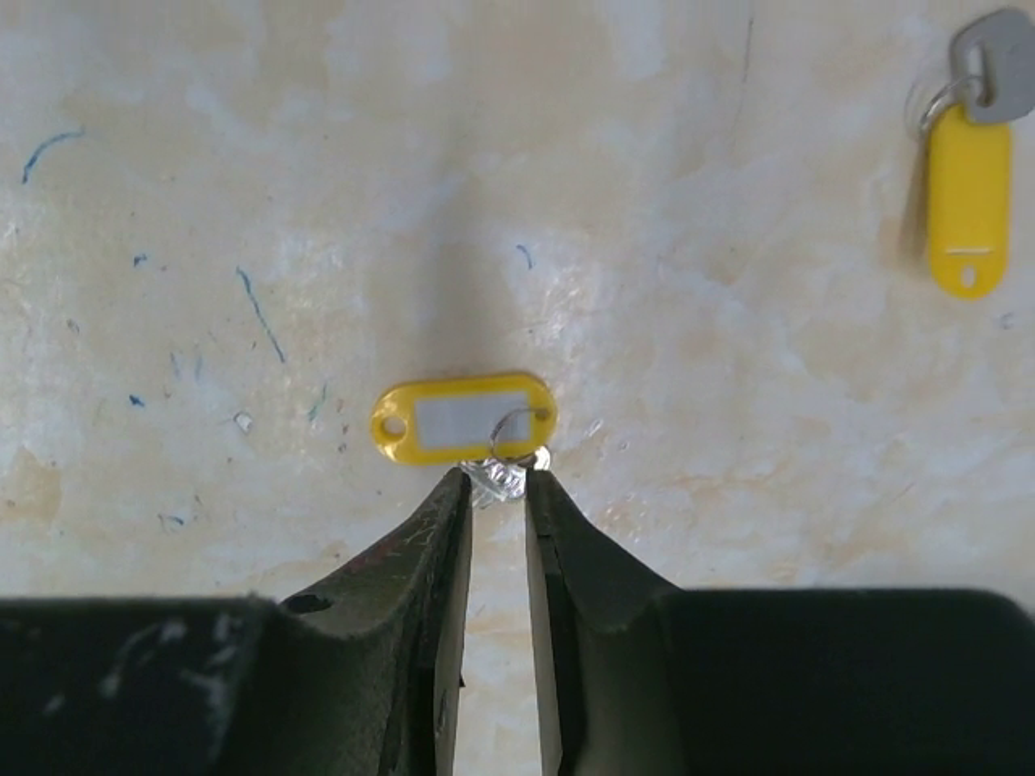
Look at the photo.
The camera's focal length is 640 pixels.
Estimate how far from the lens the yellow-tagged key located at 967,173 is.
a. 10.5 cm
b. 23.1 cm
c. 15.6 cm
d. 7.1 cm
c.
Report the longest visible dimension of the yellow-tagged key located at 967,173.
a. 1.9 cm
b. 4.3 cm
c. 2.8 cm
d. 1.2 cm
b.
